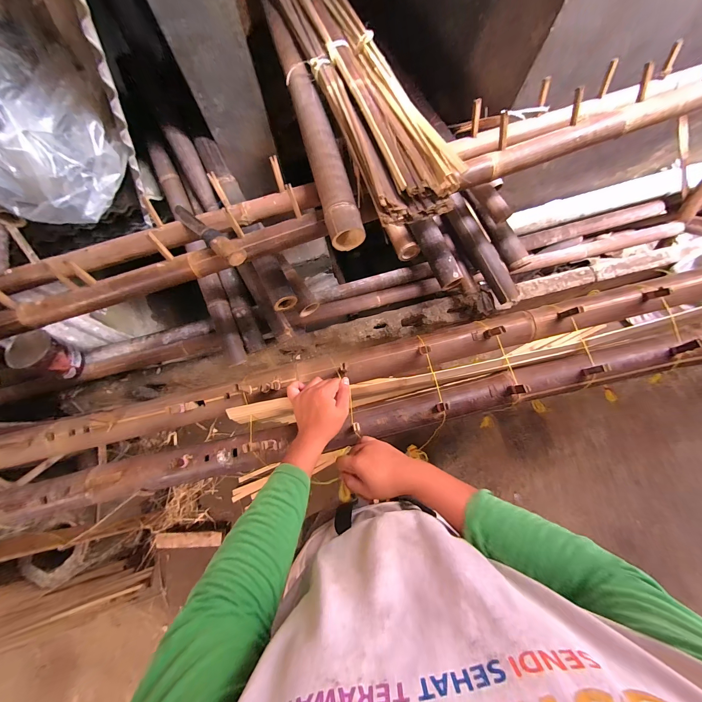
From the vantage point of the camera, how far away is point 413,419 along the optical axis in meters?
0.571

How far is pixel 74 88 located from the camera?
81.4cm

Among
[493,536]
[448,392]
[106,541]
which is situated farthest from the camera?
[106,541]

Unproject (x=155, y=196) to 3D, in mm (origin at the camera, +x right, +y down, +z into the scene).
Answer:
(-776, -614, 1171)

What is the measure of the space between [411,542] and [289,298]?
706mm

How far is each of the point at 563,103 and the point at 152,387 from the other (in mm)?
1787

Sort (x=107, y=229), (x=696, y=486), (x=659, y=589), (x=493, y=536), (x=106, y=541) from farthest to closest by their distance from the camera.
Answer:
1. (x=696, y=486)
2. (x=107, y=229)
3. (x=106, y=541)
4. (x=493, y=536)
5. (x=659, y=589)

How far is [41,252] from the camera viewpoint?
111.4 centimetres

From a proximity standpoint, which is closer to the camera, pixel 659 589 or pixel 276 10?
pixel 659 589

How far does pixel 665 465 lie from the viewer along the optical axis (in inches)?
54.91

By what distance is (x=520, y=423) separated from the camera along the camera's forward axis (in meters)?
1.438

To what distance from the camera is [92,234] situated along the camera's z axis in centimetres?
119.1

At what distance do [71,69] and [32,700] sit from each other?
2.108m

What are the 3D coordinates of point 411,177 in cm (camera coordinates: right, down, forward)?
(12.3, -35.2, 60.0)

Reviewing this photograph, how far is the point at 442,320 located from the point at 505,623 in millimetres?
1141

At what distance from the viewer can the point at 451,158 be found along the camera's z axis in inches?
23.21

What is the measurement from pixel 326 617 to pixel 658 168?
2106 mm

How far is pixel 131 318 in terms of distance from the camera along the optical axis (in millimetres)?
1697

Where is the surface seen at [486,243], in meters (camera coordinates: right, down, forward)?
(0.509, -0.404, 1.108)

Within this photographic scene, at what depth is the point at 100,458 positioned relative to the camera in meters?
1.126

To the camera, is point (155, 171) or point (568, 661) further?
point (155, 171)

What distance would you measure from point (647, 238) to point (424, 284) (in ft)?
3.435

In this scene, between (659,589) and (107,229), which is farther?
(107,229)
